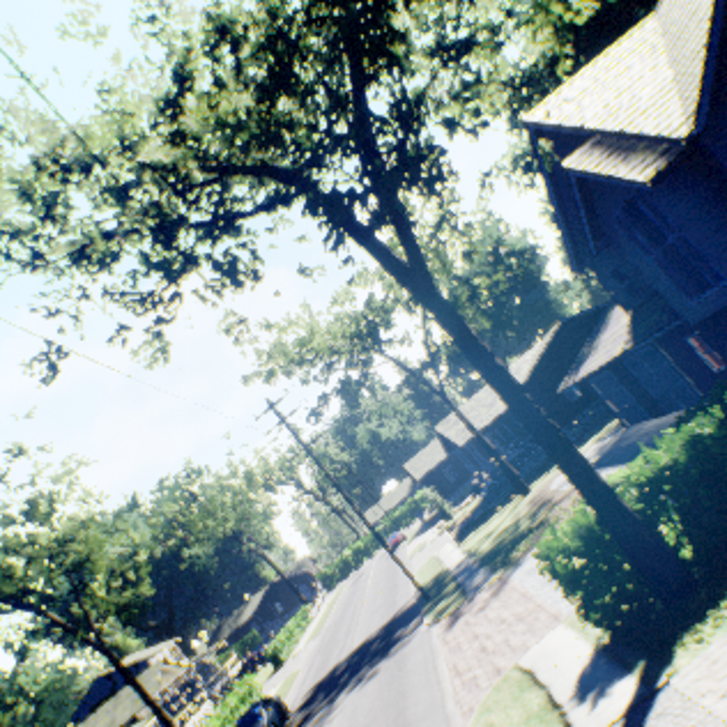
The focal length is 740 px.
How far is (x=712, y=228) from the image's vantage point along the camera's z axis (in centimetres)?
1865

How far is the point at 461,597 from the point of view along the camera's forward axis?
27822 mm

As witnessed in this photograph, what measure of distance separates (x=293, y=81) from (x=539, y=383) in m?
34.9

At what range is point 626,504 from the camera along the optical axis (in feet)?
43.9

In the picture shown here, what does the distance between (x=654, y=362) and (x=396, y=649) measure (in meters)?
15.2

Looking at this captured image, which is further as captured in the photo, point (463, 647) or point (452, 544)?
point (452, 544)

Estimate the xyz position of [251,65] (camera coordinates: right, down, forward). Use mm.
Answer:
(-2646, -6975, 18016)

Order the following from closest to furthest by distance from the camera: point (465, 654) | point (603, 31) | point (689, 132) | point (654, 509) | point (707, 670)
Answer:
point (707, 670) → point (654, 509) → point (689, 132) → point (465, 654) → point (603, 31)

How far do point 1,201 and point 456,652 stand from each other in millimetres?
17275

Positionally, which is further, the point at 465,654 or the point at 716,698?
the point at 465,654

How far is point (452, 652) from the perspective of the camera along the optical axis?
21.4 metres

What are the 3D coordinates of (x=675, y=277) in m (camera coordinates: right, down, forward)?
(8.87, -2.36, 21.23)

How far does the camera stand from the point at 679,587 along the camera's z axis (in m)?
12.9

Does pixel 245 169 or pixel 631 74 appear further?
pixel 631 74

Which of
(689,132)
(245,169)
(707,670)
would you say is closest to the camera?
(707,670)

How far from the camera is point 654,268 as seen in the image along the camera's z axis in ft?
71.8

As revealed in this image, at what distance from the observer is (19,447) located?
38.0m

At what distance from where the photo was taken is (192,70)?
1558 cm

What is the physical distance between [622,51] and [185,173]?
48.1 ft

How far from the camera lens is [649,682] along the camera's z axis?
1091 centimetres

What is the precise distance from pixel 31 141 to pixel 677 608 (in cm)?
1496

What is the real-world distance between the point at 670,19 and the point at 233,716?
38.0 meters

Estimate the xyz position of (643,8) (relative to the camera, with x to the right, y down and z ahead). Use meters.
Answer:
(18.80, -23.65, 51.58)
